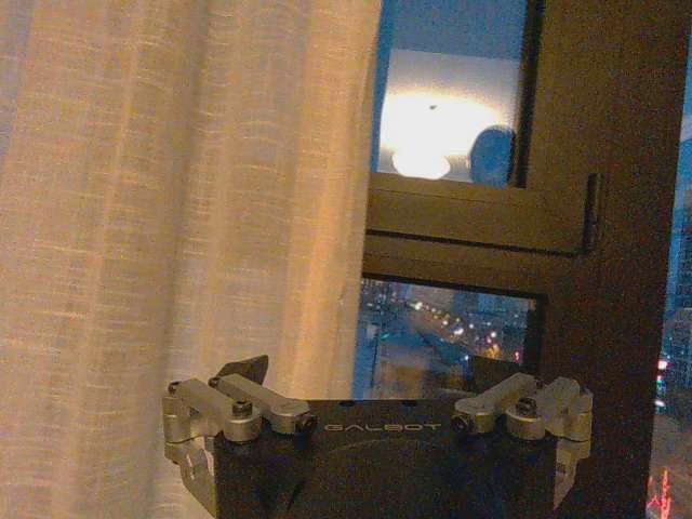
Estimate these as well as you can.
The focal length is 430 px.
- the curtain near 185,216 observed depth: 34.7 centimetres
- point 427,54 observed depth: 47.7 centimetres
- point 619,390 observed depth: 43.8 centimetres
